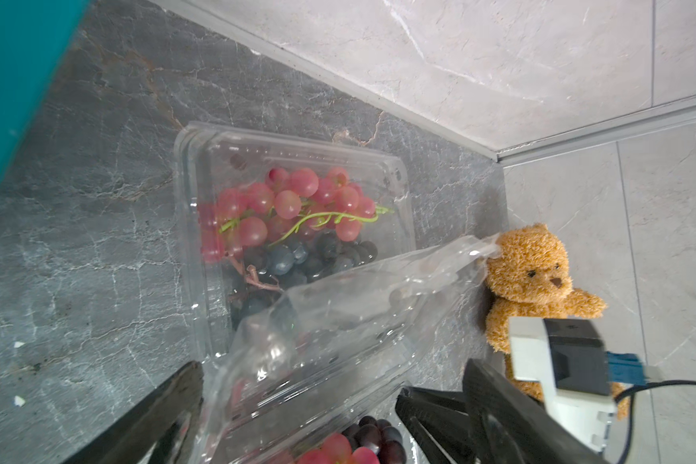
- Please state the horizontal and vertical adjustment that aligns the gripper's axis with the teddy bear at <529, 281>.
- Right: 296 millimeters, down: 164 millimeters.
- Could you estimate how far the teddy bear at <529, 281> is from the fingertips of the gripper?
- 431 millimeters.
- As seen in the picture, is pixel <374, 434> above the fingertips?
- No.
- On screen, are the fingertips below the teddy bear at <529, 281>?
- Yes.
